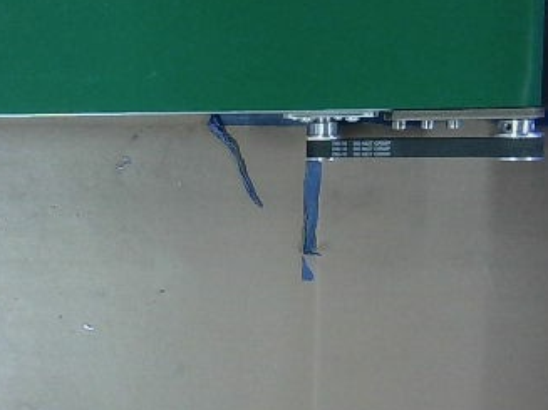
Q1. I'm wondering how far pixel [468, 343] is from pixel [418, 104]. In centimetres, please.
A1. 17.5 cm

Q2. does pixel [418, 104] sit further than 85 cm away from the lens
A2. no

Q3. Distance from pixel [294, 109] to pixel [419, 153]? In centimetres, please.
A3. 7.2 cm

